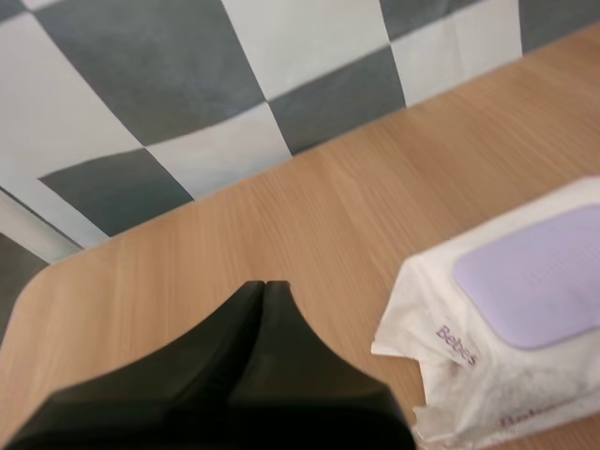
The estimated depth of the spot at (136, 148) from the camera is 17 in.
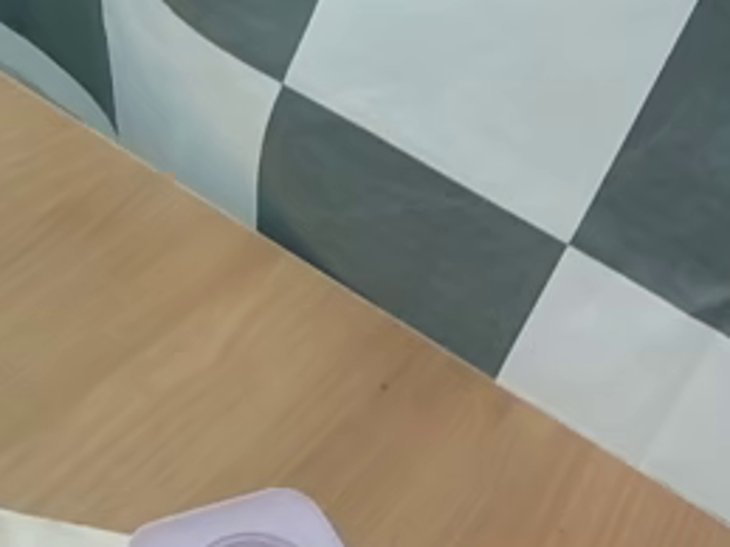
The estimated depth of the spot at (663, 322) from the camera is 19 in.
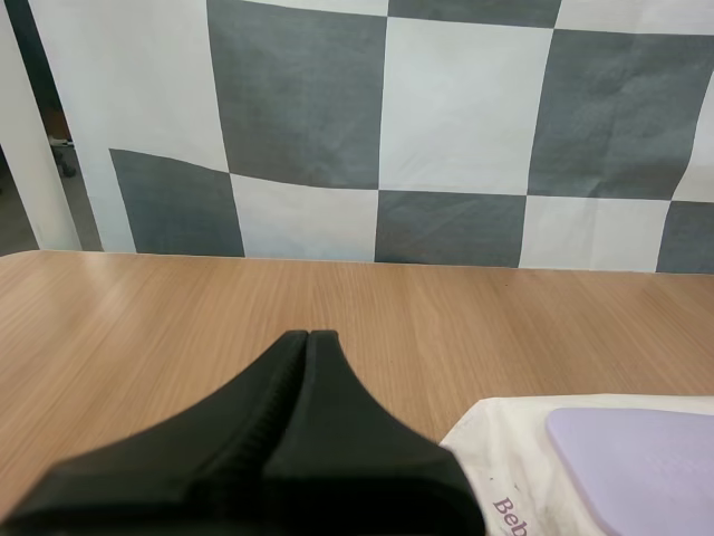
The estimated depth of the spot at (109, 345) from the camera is 13 in.
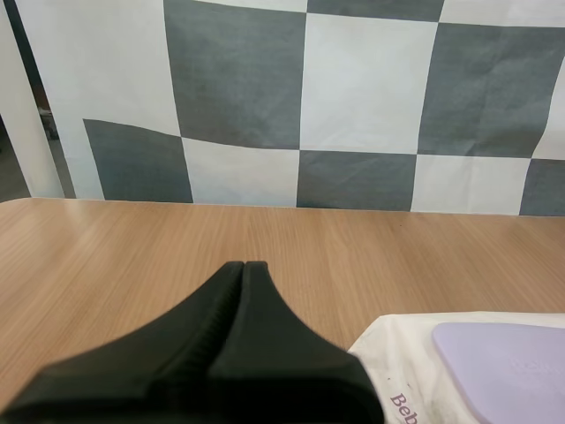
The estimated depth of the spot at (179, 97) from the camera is 16 in.
